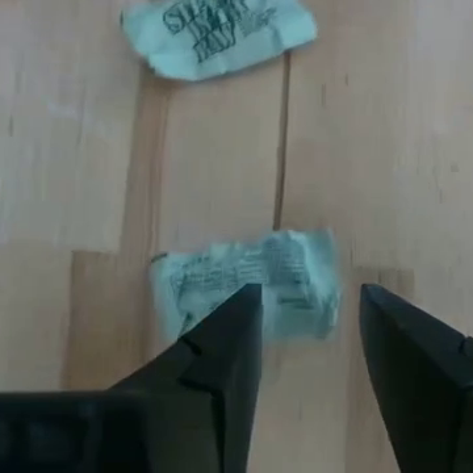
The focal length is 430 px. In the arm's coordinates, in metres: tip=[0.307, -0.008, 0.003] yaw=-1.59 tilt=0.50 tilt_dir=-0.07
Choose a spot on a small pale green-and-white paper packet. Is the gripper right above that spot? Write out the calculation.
Small pale green-and-white paper packet: at (201, 38)
Spot straight below the gripper: (316, 306)
Gap right in the image ≈ -0.035 m
Gap up in the image ≈ 0.078 m
Image right, in the arm's axes = (cos(yaw), sin(yaw)) = (cos(-1.59), sin(-1.59)) = (-0.019, -1.000)
Image up, in the arm's axes = (-sin(yaw), cos(yaw)) = (1.000, -0.019)
Move = gap right · image right + gap up · image up = -0.035 · (-0.019, -1.000) + 0.078 · (1.000, -0.019) = (0.079, 0.034) m
Target = tip + move = (0.307, -0.008) + (0.079, 0.034) = (0.386, 0.026) m
Length of the move = √(0.079² + 0.034²) = 0.086 m
Lined up (within 0.02 m)? 0.086 ≥ 0.02, so no
